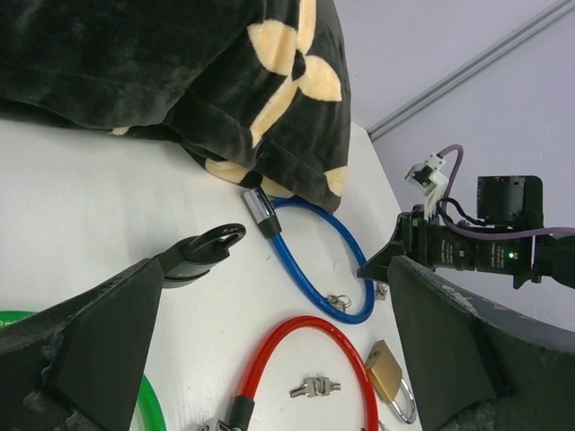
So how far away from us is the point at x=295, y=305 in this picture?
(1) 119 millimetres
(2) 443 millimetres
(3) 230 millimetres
(2) 443 millimetres
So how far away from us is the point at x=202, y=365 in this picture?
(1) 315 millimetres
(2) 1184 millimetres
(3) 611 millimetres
(1) 315 millimetres
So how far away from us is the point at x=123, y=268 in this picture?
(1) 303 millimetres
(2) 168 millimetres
(1) 303 millimetres
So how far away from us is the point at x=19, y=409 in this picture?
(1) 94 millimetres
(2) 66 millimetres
(2) 66 millimetres
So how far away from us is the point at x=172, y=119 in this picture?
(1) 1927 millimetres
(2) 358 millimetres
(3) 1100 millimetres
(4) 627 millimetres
(2) 358 millimetres
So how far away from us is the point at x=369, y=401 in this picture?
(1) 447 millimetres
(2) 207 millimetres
(1) 447 millimetres
